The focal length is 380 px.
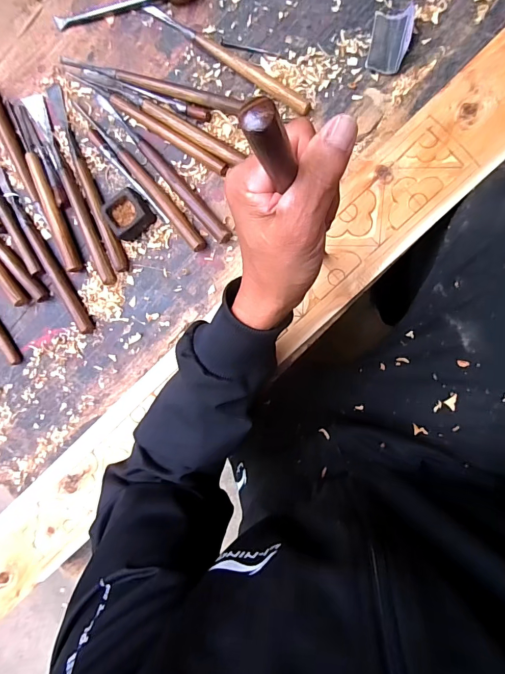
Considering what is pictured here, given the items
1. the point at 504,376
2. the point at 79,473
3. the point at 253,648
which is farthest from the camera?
the point at 79,473

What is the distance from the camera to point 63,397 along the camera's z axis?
1.722 ft

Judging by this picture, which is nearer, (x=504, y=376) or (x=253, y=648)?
(x=253, y=648)

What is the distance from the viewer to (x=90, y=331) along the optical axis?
0.505 metres

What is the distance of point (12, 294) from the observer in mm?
513

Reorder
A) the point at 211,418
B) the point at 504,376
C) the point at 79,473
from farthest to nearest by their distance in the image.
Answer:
the point at 79,473 > the point at 504,376 > the point at 211,418

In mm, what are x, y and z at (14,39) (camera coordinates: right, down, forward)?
(-309, -388, 492)

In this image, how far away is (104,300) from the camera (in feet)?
1.639

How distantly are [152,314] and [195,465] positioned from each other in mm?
215

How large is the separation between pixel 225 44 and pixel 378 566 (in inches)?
21.22

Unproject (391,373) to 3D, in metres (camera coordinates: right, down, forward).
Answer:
(0.179, 0.046, 0.485)

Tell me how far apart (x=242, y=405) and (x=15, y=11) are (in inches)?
22.99

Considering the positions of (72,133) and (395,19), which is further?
(72,133)

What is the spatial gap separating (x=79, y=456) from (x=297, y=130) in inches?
17.70

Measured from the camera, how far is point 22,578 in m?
0.523

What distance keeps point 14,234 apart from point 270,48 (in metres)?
0.397

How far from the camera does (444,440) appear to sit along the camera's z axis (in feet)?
1.455

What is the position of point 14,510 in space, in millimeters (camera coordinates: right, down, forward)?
(-304, 220, 515)

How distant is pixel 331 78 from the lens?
420 mm

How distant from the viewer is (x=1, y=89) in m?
0.497

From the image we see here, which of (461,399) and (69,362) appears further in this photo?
(69,362)

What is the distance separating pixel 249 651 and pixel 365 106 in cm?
49.1

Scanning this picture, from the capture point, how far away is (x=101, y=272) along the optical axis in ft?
1.603
